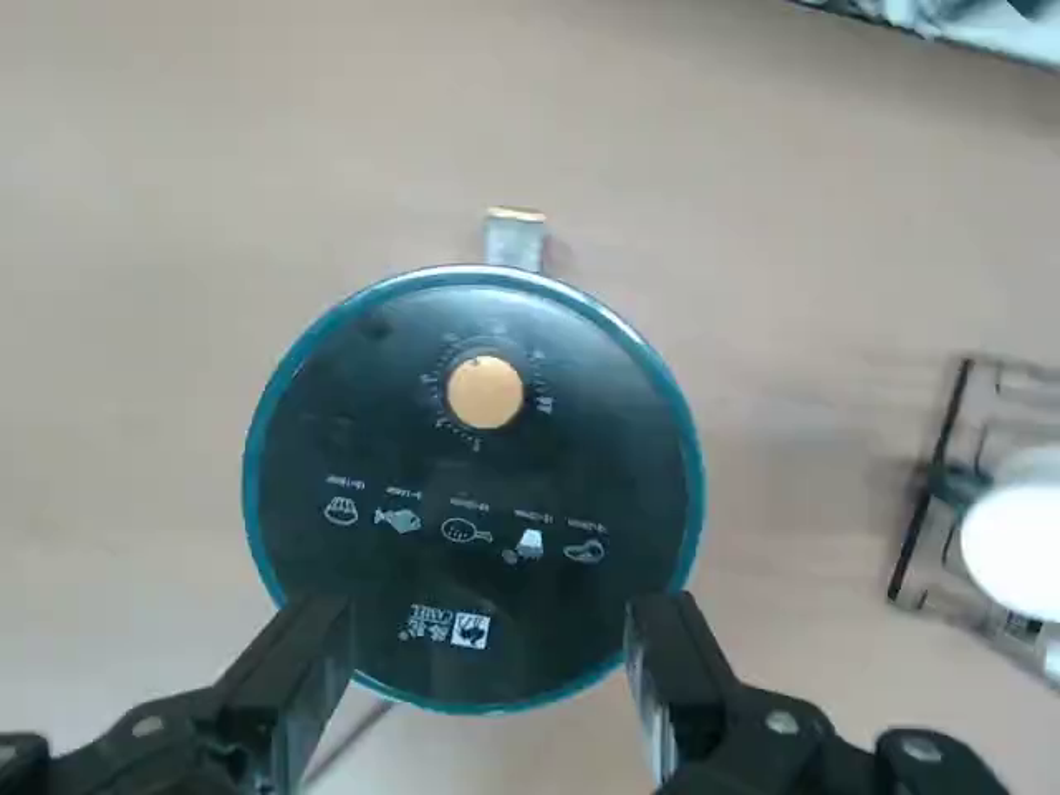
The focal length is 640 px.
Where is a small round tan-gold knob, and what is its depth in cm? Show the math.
Position in the image: (484, 391)
Edge pixels: (446, 392), (524, 392)
Size in the image = 524 - 446 = 78 px
Actual size ≈ 3.1 cm
Distance from the camera = focal length · actual size / size in the image = 640 · 3.1 / 78 = 25.4 cm
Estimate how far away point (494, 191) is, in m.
0.524
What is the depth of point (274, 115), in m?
0.518
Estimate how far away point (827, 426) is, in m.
0.545
